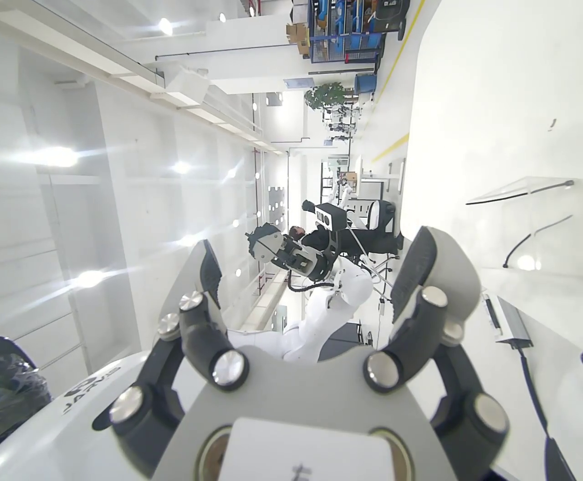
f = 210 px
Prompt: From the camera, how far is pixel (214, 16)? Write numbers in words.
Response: One hundred ninety-five inches

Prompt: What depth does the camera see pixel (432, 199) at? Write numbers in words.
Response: Nineteen inches

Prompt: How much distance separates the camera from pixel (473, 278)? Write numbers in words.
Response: Three inches

